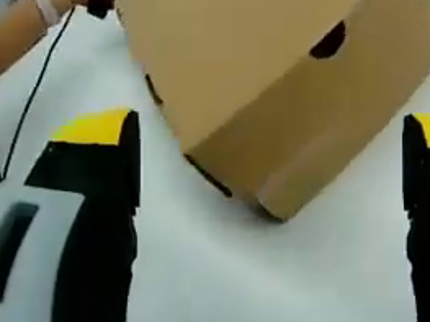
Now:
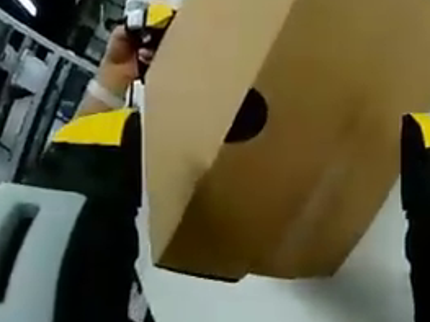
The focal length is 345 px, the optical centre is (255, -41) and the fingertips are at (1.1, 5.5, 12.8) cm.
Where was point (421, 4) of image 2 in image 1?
[429, 25]
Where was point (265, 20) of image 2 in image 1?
out of view
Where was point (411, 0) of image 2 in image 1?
[425, 20]
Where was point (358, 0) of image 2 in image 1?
[405, 10]
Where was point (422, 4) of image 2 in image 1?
[429, 25]
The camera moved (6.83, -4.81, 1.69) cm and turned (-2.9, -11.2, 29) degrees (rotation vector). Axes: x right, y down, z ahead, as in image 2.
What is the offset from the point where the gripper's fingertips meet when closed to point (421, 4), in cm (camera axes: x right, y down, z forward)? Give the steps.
Same point in image 1: (429, 25)
Lens distortion: too large to triangulate
Depth ~ 14.7 cm
Right of the camera ~ 7.7 cm
Down from the camera ~ 2.1 cm
Offset = (right, down, depth) - fingertips = (7.7, 2.1, 14.7) - (1.1, 5.5, 12.8) = (6.6, -3.4, 1.9) cm
Would closing now pinch that exact spot? no
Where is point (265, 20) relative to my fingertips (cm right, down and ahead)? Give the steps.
Same point in image 1: out of view, so can't triangulate
Depth ~ 13.8 cm
Right of the camera = (x - centre x) * depth / focal length = (265 - 255) * 13.8 / 345 = 0.4 cm
Down from the camera = (y - centre y) * depth / focal length = (20 - (-41)) * 13.8 / 345 = 2.4 cm
Offset = (right, down, depth) - fingertips = (0.4, 2.4, 13.8) - (1.1, 5.5, 12.8) = (-0.7, -3.1, 1.0) cm
Would closing now pinch that exact spot? no
